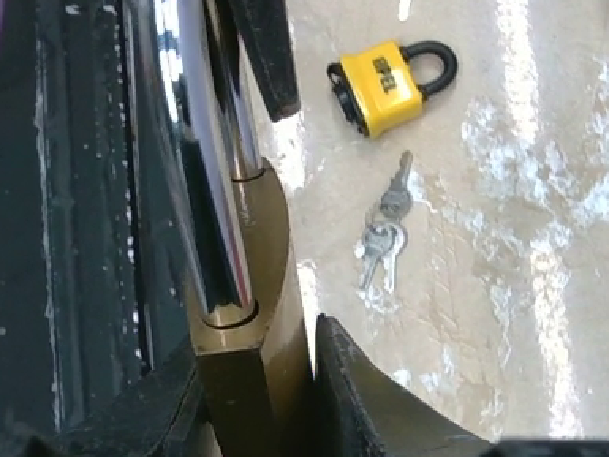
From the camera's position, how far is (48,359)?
1.321 ft

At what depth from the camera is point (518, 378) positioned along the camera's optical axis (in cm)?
34.2

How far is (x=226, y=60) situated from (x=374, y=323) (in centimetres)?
28.6

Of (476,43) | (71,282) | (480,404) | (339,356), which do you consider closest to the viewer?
(339,356)

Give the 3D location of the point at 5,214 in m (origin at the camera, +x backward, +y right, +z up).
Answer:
(-0.423, -0.208, 0.010)

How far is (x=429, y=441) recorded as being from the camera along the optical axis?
0.076m

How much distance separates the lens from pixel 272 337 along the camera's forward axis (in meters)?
0.087

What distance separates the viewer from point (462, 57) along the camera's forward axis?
370 mm

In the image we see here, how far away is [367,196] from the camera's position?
0.373 metres

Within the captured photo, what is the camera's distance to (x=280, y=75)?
0.331 ft

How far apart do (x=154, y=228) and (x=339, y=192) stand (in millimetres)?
124

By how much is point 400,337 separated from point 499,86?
0.154 m

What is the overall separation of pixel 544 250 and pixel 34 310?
0.323m

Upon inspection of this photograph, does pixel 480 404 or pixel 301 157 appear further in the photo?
pixel 301 157

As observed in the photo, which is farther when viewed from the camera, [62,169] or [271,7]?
[62,169]

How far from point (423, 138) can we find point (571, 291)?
119 mm

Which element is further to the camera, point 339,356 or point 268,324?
point 339,356

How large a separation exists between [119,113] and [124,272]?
108mm

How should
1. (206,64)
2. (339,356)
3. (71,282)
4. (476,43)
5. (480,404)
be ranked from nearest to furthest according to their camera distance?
1. (206,64)
2. (339,356)
3. (480,404)
4. (476,43)
5. (71,282)

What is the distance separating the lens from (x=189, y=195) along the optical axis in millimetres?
75

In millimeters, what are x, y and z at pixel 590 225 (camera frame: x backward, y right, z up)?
(-343, 155, 1)

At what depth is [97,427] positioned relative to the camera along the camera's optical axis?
8.0 cm

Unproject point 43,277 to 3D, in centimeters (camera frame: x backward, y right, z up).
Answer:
(-41.0, -17.6, -3.3)
